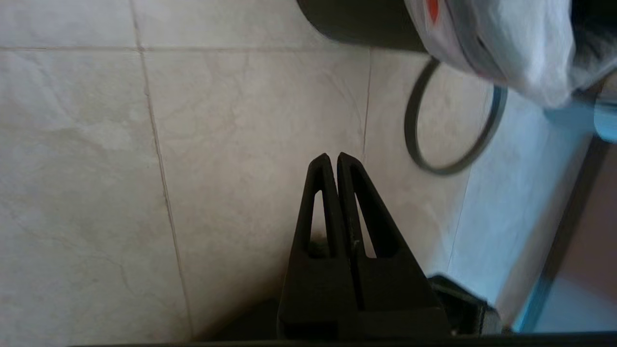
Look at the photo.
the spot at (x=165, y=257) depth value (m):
0.427
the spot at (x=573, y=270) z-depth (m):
0.996
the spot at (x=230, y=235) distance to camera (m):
0.461
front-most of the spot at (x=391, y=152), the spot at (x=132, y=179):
spot at (x=132, y=179)
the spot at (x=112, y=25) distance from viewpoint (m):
0.316
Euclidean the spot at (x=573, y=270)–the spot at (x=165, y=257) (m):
1.206
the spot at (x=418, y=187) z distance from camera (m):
0.609
